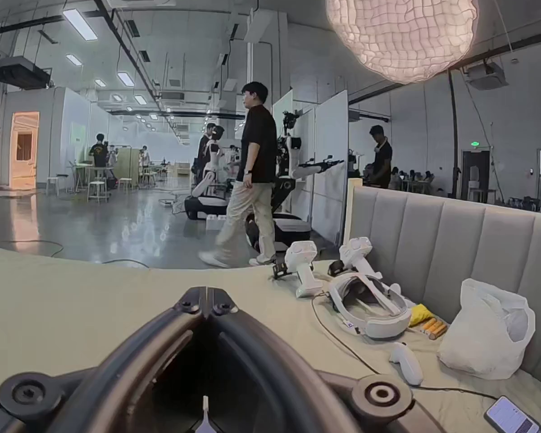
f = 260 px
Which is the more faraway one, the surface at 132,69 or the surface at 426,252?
surface at 132,69
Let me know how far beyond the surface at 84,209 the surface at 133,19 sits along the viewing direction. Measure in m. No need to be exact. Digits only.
0.8
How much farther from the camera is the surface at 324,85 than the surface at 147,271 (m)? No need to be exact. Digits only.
5.6
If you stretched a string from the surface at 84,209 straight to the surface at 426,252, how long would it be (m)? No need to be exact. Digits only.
4.8
